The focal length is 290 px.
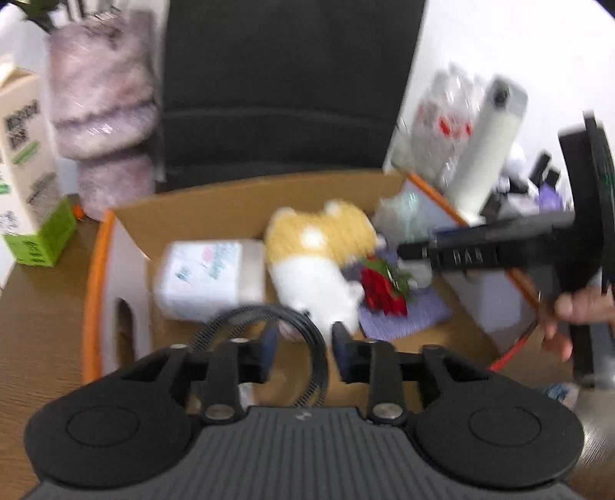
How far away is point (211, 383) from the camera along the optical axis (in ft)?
0.232

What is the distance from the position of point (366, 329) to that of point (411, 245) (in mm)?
77

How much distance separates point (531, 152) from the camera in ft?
1.647

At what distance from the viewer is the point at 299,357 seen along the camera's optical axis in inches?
8.12

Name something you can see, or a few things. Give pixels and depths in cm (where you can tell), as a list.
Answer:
- yellow-white plush toy (319, 245): 22.5 cm
- black braided cable coil (264, 310)
- orange-rimmed cardboard box (93, 276): 15.0 cm
- tissue pack (207, 276): 19.9 cm
- red flower (384, 292): 22.3 cm

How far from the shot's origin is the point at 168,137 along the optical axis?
24.6 cm

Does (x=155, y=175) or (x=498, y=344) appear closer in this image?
(x=498, y=344)

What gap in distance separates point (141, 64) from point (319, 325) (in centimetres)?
28.8

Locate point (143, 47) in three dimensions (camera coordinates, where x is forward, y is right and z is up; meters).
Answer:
(0.185, -0.155, 0.201)

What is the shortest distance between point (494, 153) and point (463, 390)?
37.0 centimetres

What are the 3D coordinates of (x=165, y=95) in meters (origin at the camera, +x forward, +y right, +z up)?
(0.216, -0.132, 0.153)

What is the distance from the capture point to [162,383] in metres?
0.067

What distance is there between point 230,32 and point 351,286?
0.247m

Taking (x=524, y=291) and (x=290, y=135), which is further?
(x=290, y=135)

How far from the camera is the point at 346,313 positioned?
7.94 inches

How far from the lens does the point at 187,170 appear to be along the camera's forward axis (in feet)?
0.907

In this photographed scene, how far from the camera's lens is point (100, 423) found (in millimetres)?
44

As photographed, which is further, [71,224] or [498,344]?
[71,224]
